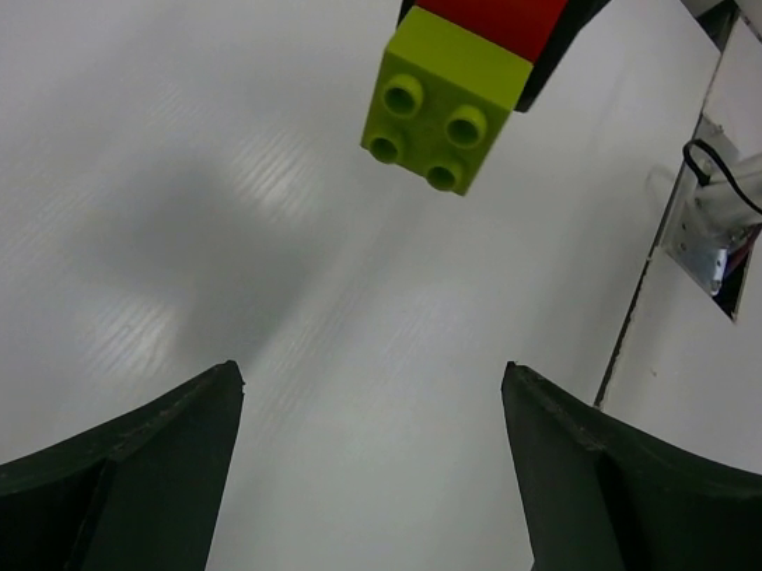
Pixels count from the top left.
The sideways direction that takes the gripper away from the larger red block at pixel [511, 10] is left.
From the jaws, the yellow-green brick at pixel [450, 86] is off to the right as seen in the photo.
